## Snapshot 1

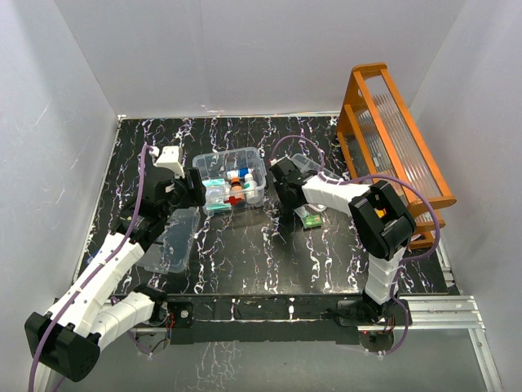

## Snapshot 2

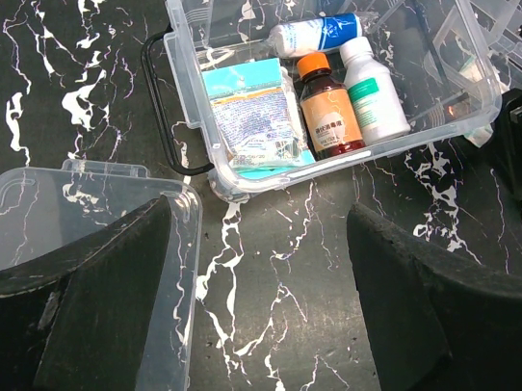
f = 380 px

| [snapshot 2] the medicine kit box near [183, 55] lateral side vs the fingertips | left |
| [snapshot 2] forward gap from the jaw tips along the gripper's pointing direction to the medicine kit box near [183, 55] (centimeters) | 12 |
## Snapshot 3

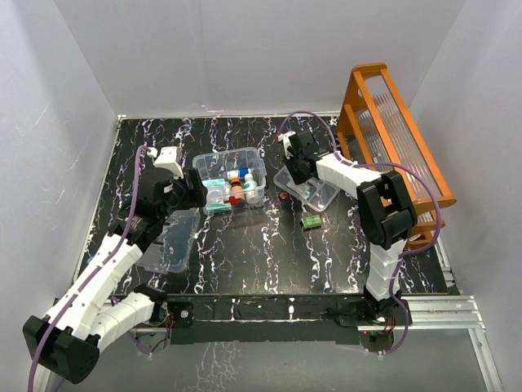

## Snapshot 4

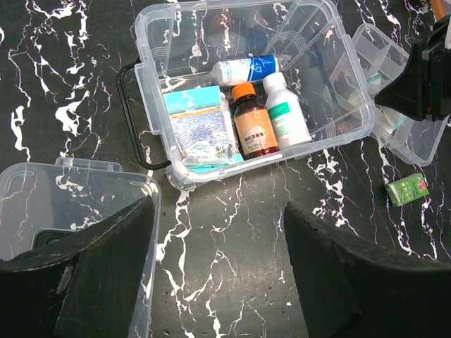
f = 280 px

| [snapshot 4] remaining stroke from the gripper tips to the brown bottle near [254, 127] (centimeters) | 17 |
